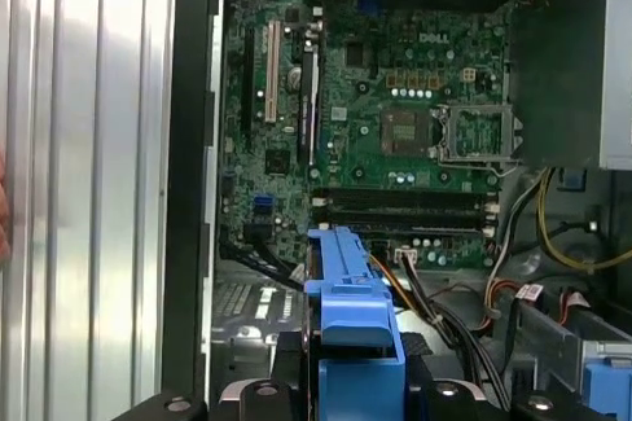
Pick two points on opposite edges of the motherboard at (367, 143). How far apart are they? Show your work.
Physical size ≈ 20.0 cm
Edge pixels: (363, 239), (373, 10)
Size in the image = √((373 − 363)² + (239 − 10)²) = 229 px
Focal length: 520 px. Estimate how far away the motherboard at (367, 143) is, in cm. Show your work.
Depth = focal length × physical size / size in the image = 520 × 20.0 / 229 = 45.4 cm
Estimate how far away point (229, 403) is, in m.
0.114
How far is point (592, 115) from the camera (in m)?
0.322
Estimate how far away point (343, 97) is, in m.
0.451
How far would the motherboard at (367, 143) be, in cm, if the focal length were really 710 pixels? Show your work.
Depth = focal length × physical size / size in the image = 710 × 20.0 / 229 = 62.0 cm
